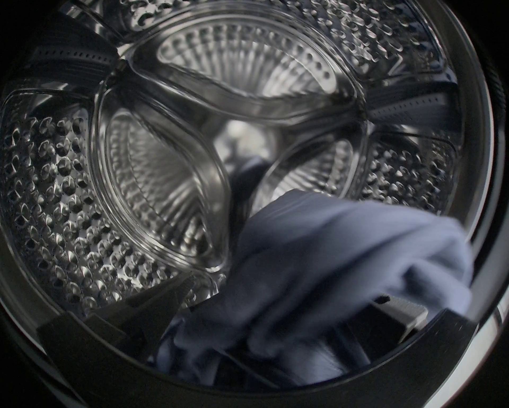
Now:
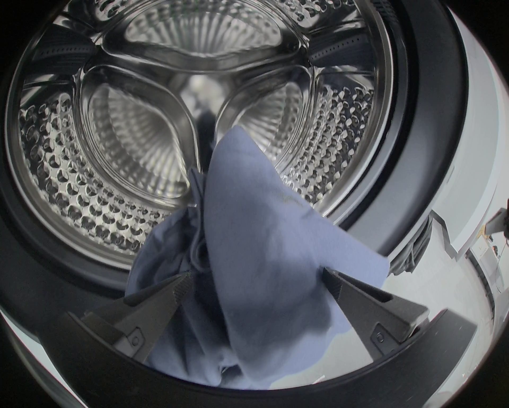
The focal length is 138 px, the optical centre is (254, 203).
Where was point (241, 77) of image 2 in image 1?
[290, 130]
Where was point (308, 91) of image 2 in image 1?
[359, 150]
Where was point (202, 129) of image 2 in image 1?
[235, 188]
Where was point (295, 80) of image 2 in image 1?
[347, 137]
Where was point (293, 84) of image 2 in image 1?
[345, 142]
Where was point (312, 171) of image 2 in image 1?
hidden
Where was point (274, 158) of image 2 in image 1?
hidden
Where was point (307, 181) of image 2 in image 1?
hidden
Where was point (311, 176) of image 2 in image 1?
hidden
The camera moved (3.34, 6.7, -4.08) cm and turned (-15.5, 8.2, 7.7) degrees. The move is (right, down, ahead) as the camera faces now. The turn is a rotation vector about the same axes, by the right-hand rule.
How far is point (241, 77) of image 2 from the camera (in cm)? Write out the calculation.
Match in image 1: (290, 130)
Lens distortion: too large to triangulate
Depth ≈ 19.0 cm
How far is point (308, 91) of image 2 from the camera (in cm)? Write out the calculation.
Match in image 1: (359, 150)
Lens distortion: too large to triangulate
Depth ≈ 24.9 cm
